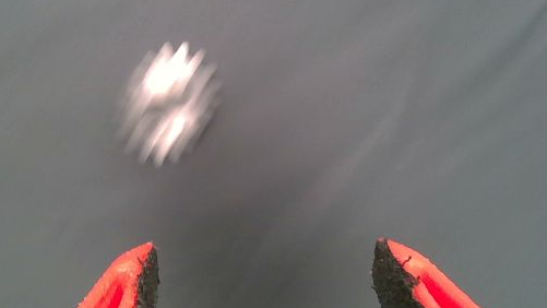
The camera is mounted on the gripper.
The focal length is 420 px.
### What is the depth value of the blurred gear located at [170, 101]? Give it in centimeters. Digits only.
21.5

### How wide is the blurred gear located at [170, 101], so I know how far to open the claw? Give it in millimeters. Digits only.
45

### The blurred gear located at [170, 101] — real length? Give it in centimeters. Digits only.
6.3

